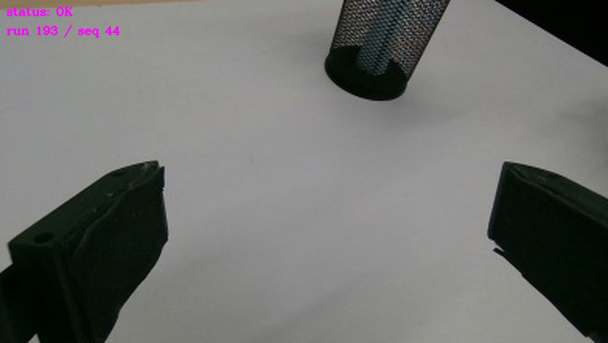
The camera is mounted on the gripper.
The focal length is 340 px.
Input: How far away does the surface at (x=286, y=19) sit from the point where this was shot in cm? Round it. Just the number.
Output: 38
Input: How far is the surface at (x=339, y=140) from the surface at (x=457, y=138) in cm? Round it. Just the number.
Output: 11
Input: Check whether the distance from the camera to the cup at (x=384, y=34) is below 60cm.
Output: Yes
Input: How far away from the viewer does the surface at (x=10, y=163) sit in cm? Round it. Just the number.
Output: 19
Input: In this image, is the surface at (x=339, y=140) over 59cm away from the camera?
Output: No
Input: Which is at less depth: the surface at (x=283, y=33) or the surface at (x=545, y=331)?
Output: surface at (x=545, y=331)
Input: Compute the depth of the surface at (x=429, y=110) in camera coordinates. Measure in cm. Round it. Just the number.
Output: 32
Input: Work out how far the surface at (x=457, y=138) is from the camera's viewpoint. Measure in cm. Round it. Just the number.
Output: 30
